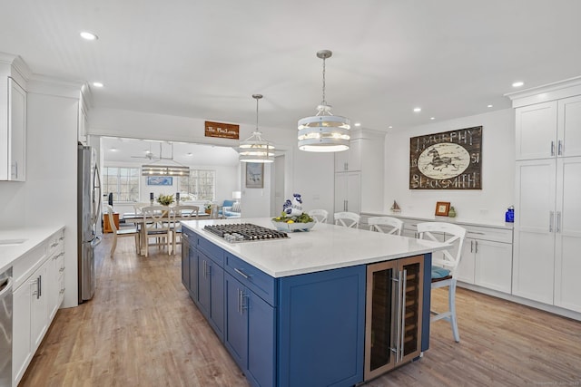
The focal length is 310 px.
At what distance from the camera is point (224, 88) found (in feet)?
11.3

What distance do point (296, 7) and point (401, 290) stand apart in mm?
1936

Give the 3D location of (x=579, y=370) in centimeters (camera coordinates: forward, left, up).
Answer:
(221, -209, -128)

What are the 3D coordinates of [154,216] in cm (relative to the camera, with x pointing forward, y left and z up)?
(598, 265, -44)

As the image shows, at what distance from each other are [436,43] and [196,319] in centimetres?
320

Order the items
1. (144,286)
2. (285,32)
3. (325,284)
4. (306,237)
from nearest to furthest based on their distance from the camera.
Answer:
(325,284)
(285,32)
(306,237)
(144,286)

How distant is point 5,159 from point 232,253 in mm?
2328

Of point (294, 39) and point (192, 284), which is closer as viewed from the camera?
point (294, 39)

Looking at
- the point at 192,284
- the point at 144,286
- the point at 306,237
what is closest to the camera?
the point at 306,237

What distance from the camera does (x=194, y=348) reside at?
2465 mm

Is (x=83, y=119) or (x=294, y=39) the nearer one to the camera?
(x=294, y=39)

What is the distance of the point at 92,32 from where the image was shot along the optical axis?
2205 mm

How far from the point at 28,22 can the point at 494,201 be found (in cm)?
529

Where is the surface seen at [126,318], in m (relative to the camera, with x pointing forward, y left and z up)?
(3.03, 1.62, -1.24)

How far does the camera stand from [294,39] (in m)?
2.29

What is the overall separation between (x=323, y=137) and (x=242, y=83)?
1.41m

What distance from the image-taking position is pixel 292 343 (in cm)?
165

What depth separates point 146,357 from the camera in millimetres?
2330

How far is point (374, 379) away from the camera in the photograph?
2078mm

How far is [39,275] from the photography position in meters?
2.35

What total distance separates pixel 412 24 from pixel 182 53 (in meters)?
1.80

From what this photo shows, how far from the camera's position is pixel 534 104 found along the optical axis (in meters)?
3.44

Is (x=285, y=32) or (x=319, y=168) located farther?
(x=319, y=168)
